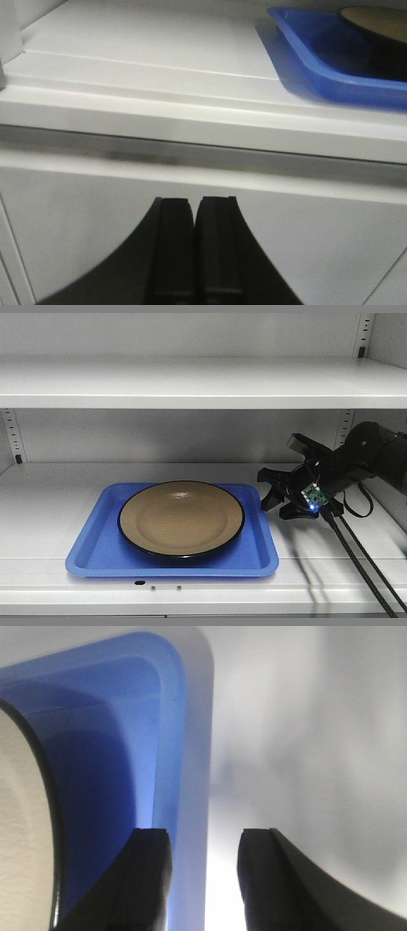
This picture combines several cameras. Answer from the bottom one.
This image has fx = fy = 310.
<question>camera distance: the tray located at [127, 740] less than the spot at [37, 786]? Answer yes or no.</question>
<answer>no</answer>
<question>What's the camera's distance to the spot at [236, 884]?</question>
<answer>0.169 m</answer>
<question>Are the camera and the spot at [184, 781] separated by more than 0.07 m? Answer yes or no.</question>
<answer>yes</answer>
<question>Find the depth of the spot at [80, 675].</question>
<answer>0.192 m</answer>
<question>Need to know the nearer one: the spot at [260, 719] or the spot at [75, 913].</question>
<answer>the spot at [75, 913]</answer>
